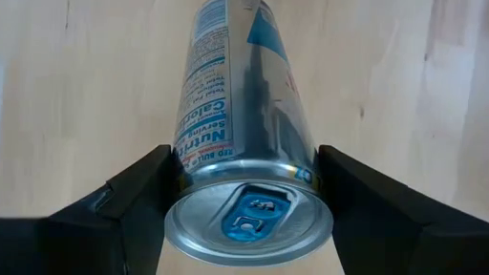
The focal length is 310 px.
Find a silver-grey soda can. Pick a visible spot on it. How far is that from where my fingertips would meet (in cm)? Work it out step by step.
Where the fingertips would meet: pixel (232, 160), depth ≈ 11.0 cm
Silver-grey soda can: pixel (249, 219), depth ≈ 9.1 cm
Ahead = object depth - fingertip depth = 9.1 - 11.0 = -1.9 cm
Right of the fingertips ≈ 0.3 cm
Down from the fingertips ≈ 1.4 cm
Distance = √(ahead² + right² + down²) = √((-1.9)² + 0.3² + 1.4²) = 2.4 cm
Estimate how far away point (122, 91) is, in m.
0.240
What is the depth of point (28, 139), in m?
0.236
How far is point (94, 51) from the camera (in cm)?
23.8
